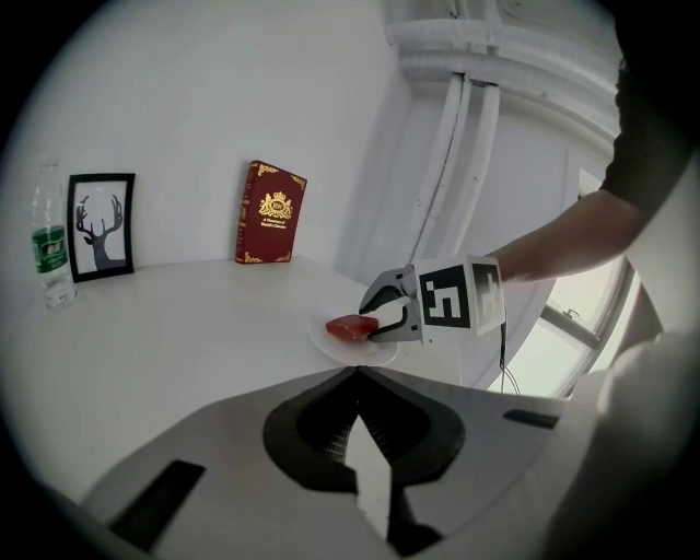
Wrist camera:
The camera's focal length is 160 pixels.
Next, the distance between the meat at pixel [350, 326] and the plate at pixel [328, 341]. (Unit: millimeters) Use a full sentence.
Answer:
In the real scene, the meat at pixel [350, 326] and the plate at pixel [328, 341] are separated by 39 millimetres, point to point.
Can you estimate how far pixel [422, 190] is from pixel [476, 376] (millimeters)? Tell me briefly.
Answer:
The Euclidean distance from pixel [476, 376] to pixel [422, 190] measures 1114 millimetres.
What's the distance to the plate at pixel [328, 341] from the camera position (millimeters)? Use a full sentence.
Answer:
Measured from the camera, the plate at pixel [328, 341] is 232 millimetres away.
